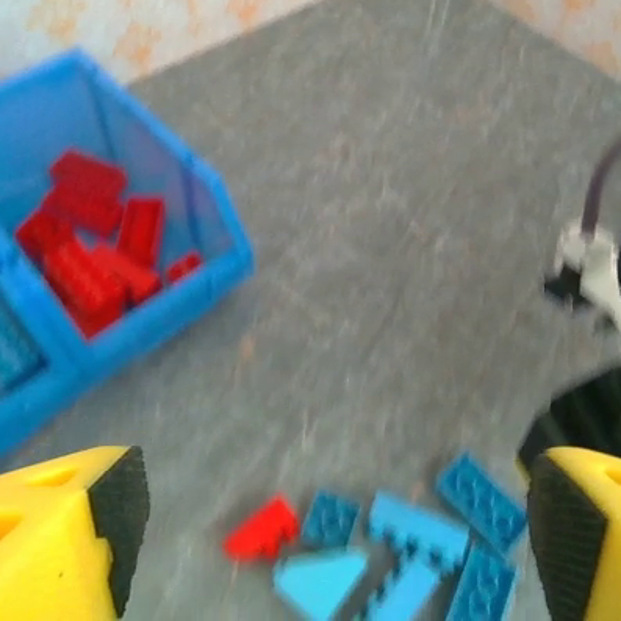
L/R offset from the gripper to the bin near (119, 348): Left 15 cm.
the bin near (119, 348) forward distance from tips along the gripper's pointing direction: 29 cm.
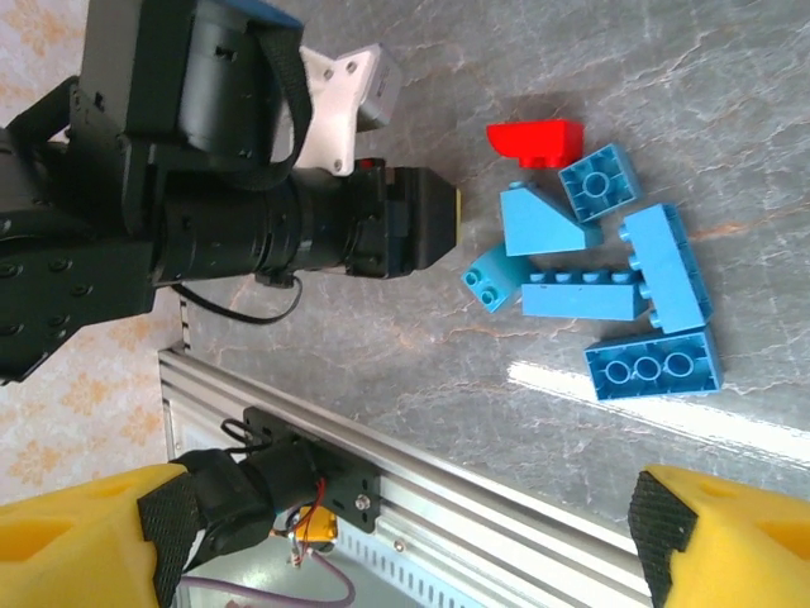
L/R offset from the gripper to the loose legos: Right 12 cm.
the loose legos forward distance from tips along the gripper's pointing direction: 16 cm.
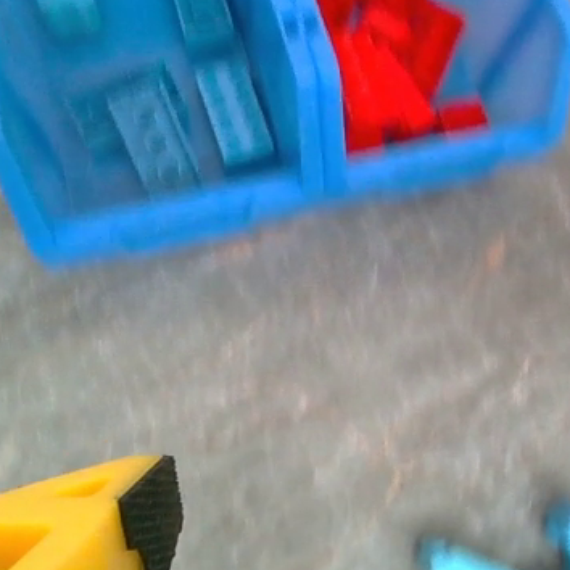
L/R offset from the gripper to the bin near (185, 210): Left 10 cm.
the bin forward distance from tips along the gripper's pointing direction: 23 cm.
